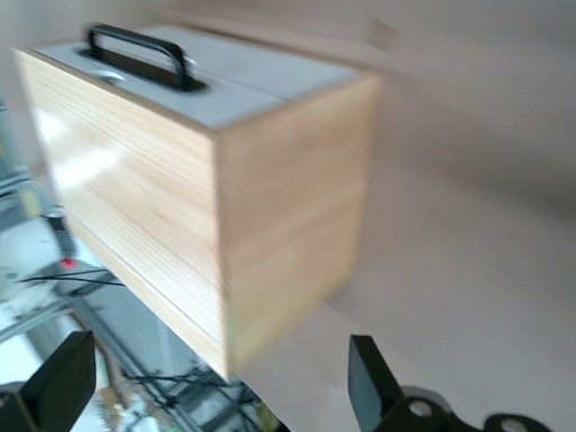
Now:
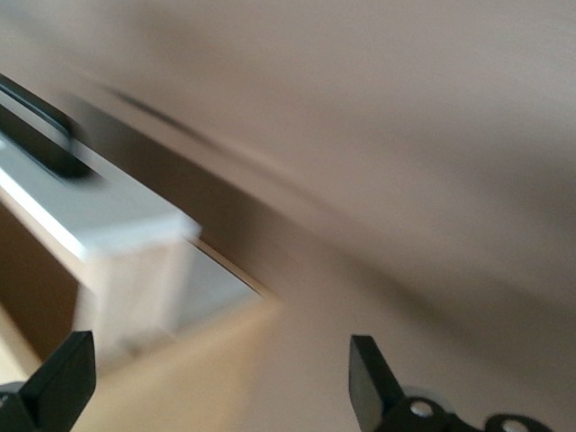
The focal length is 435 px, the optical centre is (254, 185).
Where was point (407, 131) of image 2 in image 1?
out of view
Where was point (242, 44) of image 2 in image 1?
out of view
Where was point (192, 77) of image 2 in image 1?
out of view
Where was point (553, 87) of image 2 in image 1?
out of view
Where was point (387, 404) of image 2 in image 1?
on the gripper
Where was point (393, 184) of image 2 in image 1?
out of view
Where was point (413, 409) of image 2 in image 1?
on the gripper
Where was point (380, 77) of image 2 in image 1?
out of view
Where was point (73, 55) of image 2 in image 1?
out of view
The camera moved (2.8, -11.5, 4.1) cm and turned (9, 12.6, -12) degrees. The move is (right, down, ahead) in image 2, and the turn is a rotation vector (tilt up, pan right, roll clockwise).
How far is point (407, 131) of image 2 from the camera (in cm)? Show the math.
Same point in image 1: out of view, so can't triangulate
Depth by eye ≈ 28.6 cm
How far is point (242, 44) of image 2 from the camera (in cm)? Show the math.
Same point in image 1: out of view, so can't triangulate
Depth by eye ≈ 36.6 cm
